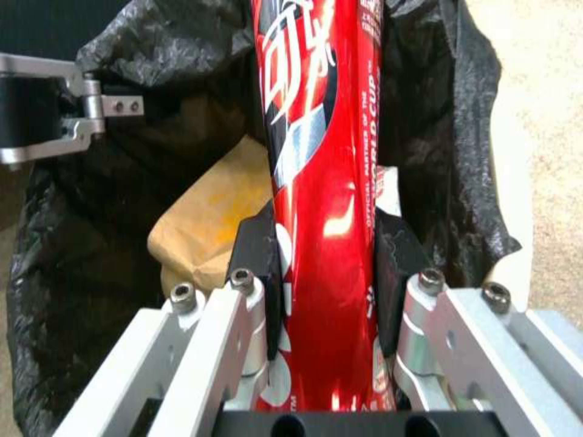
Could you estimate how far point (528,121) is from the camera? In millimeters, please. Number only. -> 591
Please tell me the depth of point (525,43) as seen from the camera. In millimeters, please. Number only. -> 707
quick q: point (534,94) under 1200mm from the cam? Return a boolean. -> True
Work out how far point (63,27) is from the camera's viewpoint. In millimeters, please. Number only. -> 364
